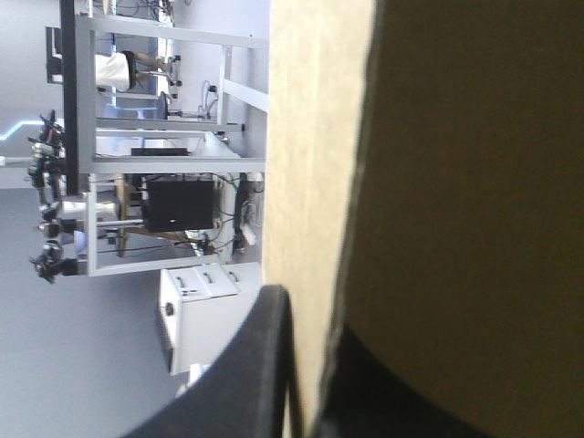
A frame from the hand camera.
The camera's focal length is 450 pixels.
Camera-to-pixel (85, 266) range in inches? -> 25.9
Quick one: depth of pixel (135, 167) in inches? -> 25.2
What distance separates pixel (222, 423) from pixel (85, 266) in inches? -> 26.1
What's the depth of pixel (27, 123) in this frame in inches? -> 34.8
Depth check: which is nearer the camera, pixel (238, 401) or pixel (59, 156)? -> pixel (238, 401)
